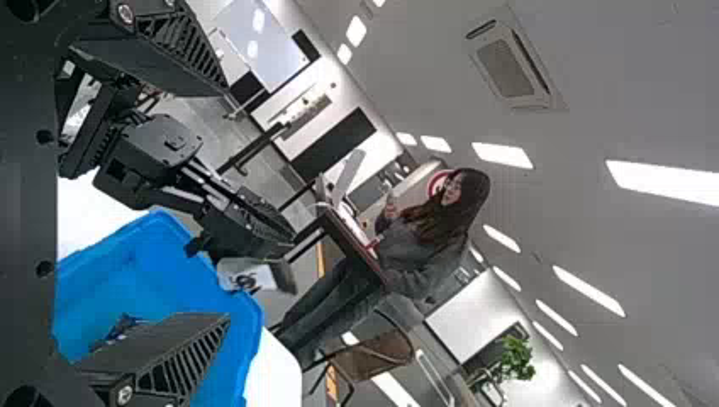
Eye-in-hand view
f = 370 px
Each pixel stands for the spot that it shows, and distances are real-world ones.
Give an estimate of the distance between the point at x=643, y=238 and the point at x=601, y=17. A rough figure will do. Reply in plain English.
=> As the crow flies, the point at x=643, y=238 to the point at x=601, y=17 is 202 centimeters.
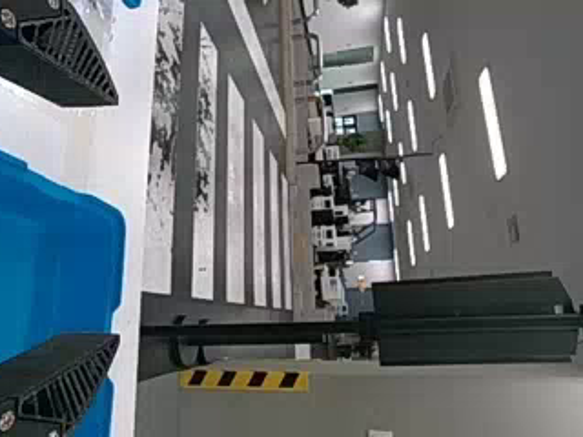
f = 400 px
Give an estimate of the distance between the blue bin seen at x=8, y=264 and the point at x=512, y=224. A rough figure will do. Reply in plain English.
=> As the crow flies, the blue bin seen at x=8, y=264 to the point at x=512, y=224 is 439 centimeters.
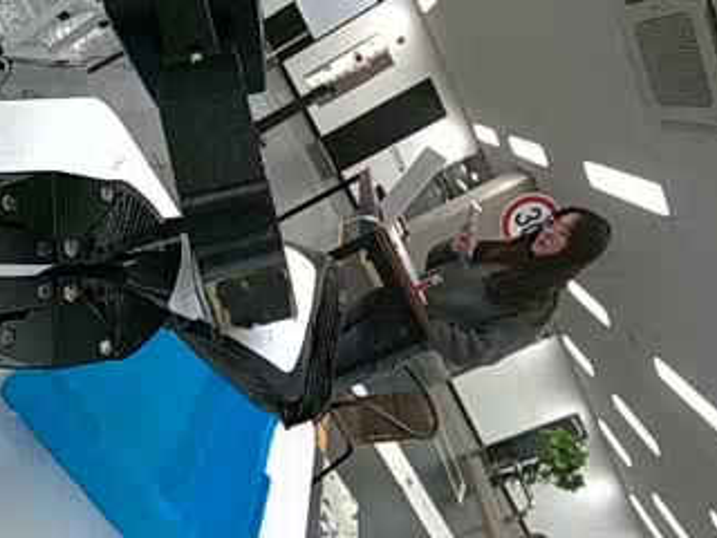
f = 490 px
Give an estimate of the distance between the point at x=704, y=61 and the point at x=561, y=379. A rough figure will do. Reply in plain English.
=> As the crow flies, the point at x=704, y=61 to the point at x=561, y=379 is 579 centimeters.
